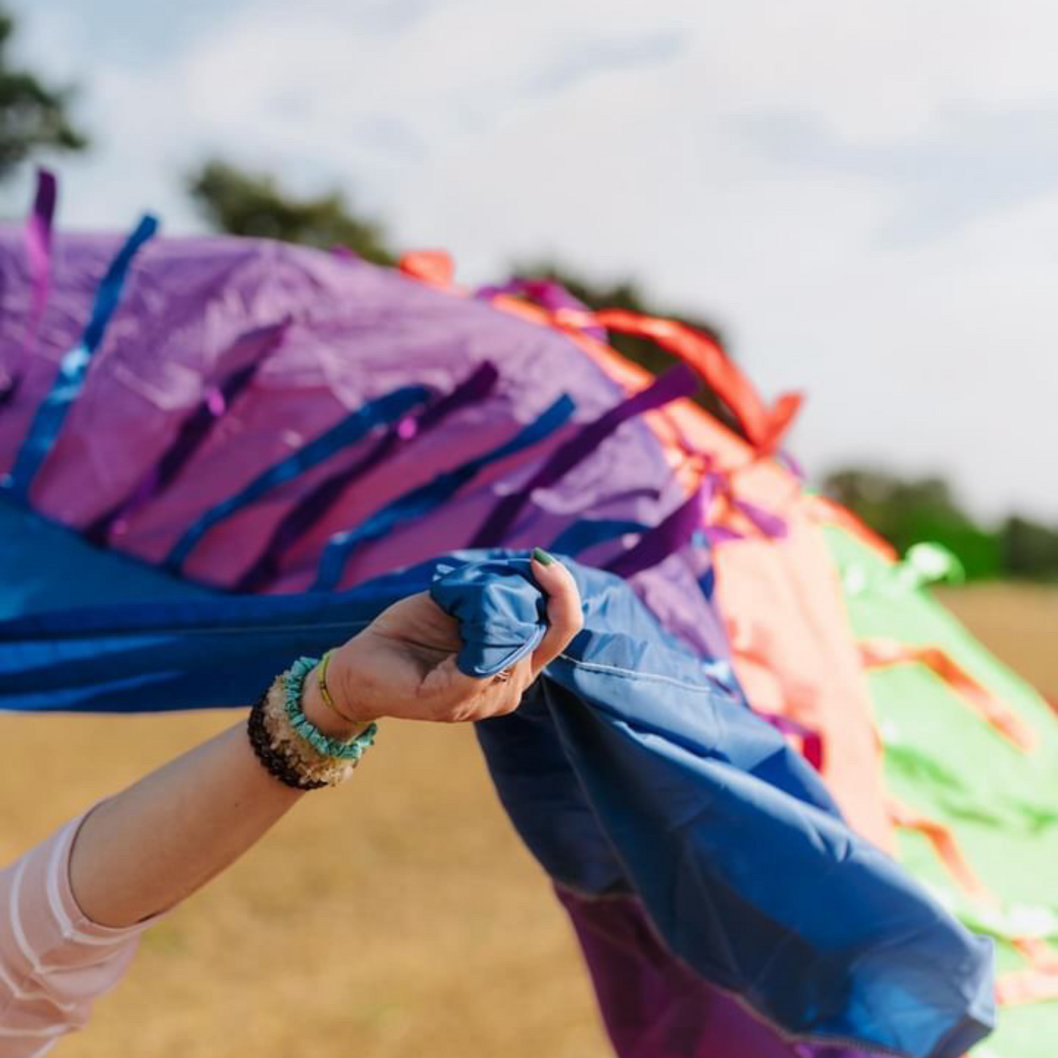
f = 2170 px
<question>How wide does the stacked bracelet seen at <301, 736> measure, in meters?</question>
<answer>0.070m</answer>
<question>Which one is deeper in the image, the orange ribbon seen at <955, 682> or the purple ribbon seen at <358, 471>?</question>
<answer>The orange ribbon</answer>
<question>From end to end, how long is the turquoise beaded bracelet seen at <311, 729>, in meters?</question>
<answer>0.068m</answer>
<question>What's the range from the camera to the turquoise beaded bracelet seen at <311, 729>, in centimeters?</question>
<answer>129.6cm</answer>
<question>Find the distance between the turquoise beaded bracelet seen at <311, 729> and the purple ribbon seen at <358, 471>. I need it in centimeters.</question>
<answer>35.1cm</answer>
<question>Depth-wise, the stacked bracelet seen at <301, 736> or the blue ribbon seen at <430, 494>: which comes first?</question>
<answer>The stacked bracelet</answer>
